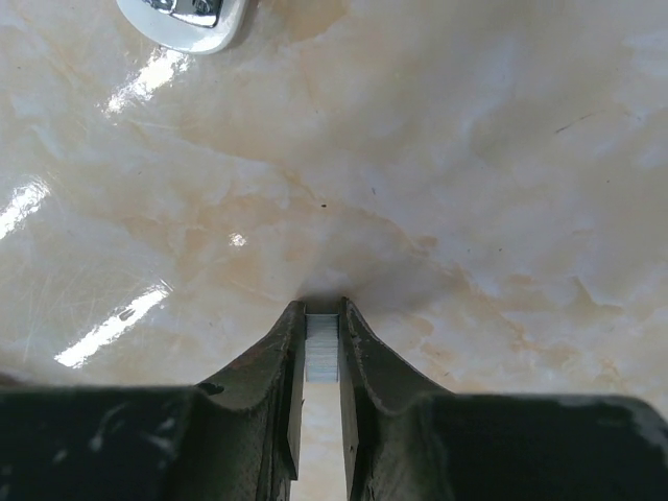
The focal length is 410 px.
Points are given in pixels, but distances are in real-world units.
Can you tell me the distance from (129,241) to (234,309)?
0.043 m

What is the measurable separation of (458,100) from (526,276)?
0.223 feet

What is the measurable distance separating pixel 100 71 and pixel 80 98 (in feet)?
0.034

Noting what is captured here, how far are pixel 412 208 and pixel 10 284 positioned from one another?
5.64 inches

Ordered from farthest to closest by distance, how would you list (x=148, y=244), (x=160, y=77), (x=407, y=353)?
1. (x=407, y=353)
2. (x=148, y=244)
3. (x=160, y=77)

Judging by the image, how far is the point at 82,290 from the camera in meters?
0.146

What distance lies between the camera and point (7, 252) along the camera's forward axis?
0.451 ft

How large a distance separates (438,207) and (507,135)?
2.9 centimetres

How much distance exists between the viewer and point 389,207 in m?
0.131

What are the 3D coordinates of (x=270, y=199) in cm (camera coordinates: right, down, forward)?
(-2.0, -1.7, 12.9)

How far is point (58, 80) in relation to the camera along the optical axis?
111 mm

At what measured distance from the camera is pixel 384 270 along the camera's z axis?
14.3 cm

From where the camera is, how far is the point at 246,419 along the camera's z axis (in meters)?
0.041

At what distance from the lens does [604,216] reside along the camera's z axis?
0.133m

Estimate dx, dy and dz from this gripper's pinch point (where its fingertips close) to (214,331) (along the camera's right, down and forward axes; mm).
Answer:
(-42, 9, 7)

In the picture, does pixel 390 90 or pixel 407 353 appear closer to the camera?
pixel 390 90

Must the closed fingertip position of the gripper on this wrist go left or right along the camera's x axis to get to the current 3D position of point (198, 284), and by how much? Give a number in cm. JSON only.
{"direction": "left", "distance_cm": 4.4}

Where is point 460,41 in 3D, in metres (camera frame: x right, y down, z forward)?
(0.034, -0.056, 0.107)

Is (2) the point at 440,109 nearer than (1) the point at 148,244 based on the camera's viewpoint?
Yes

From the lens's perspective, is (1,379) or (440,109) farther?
(1,379)

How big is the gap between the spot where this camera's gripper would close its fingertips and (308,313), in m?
0.007

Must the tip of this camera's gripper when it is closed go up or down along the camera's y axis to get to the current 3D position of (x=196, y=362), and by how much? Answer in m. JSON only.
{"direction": "down", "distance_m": 0.024}

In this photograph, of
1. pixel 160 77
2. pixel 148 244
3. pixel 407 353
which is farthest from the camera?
pixel 407 353

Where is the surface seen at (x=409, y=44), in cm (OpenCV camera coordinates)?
(2.0, -5.5, 10.7)

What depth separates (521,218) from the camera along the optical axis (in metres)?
0.133

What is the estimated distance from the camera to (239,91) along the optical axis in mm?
113
